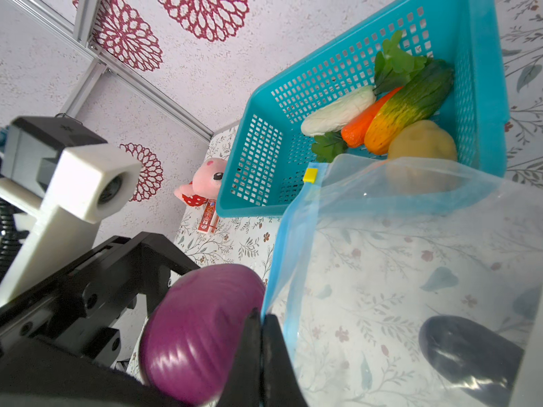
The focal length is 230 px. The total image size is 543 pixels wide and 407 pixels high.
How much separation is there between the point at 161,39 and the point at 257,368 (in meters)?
0.694

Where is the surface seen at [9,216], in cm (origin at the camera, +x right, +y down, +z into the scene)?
(-13.8, 0.6, 11.4)

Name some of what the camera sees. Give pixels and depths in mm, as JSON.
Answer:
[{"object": "potato", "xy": [421, 141], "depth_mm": 250}, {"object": "teal basket", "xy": [489, 105], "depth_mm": 178}, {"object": "zip-top bag", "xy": [433, 246], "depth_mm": 247}]

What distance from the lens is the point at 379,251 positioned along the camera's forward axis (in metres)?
0.281

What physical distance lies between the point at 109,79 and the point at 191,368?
0.812 meters

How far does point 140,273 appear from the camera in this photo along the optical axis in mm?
174

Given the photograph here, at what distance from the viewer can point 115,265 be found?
0.474 ft

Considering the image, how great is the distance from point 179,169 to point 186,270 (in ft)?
2.303

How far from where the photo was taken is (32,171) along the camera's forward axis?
0.316 feet

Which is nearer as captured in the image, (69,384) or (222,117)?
(69,384)

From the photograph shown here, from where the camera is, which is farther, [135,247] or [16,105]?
[16,105]

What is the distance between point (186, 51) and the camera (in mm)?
558

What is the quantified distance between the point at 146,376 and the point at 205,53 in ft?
2.051

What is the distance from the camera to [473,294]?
0.220 meters

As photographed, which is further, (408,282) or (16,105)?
(16,105)

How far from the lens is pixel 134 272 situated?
168mm

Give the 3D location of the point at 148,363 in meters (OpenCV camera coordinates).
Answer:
(-0.056, 0.067, 0.102)

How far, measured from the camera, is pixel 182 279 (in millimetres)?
132
